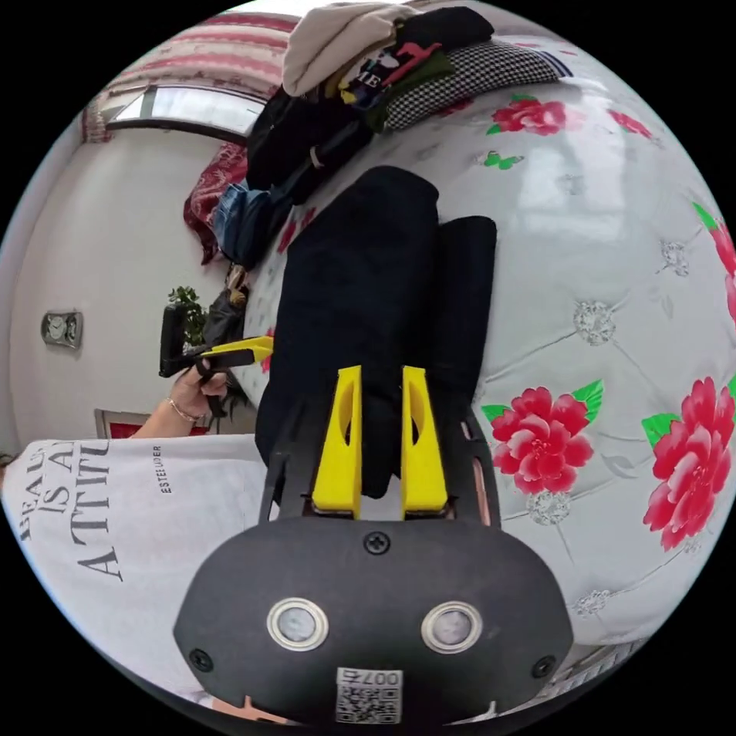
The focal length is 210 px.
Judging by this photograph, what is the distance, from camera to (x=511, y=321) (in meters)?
0.164

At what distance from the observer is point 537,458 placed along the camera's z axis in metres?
0.134

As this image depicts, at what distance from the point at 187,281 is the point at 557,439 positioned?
2269mm

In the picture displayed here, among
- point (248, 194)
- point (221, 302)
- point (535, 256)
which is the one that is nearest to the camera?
point (535, 256)

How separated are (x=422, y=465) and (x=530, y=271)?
19.5 cm

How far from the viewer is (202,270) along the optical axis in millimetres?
1445

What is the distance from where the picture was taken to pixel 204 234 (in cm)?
133.2

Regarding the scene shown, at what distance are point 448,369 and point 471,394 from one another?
30 millimetres

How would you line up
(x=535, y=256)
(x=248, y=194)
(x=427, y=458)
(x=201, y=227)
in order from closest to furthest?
(x=427, y=458)
(x=535, y=256)
(x=248, y=194)
(x=201, y=227)

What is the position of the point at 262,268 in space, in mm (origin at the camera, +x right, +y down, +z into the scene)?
(-491, -468, 883)

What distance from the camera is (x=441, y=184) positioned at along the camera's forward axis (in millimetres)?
225

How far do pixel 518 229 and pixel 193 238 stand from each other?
2.314 meters

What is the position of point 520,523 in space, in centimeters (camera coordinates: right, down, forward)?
(13.1, 13.2, 12.8)

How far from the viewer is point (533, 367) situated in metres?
0.148

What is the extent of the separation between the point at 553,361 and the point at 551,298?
0.177 feet

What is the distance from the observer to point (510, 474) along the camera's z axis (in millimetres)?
147

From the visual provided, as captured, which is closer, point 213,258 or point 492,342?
point 492,342

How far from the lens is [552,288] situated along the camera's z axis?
13.7 cm

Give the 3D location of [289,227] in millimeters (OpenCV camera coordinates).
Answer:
(-300, -539, 703)

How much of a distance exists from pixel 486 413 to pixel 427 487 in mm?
142

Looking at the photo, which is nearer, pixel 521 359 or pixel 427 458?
pixel 427 458

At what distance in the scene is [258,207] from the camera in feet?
2.234

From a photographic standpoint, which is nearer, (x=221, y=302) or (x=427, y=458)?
(x=427, y=458)
